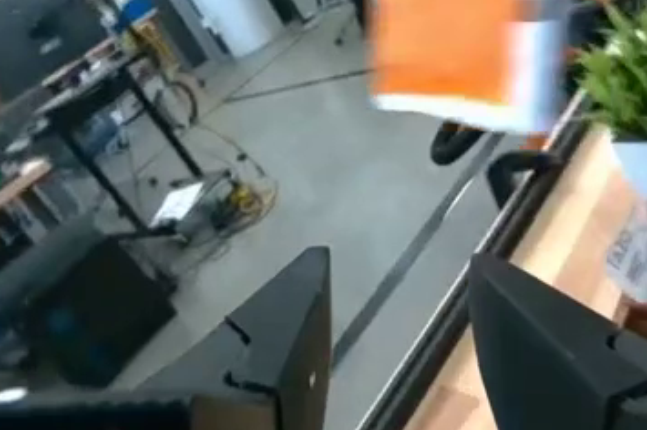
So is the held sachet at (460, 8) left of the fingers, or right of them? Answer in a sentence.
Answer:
In this image, the held sachet at (460, 8) sits on the gripper's right.
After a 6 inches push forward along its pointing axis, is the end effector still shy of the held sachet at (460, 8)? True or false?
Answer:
False.
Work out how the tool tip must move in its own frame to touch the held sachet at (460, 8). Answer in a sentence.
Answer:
The gripper should go 1.0 inches right, 1.6 inches up and 4.0 inches forward.
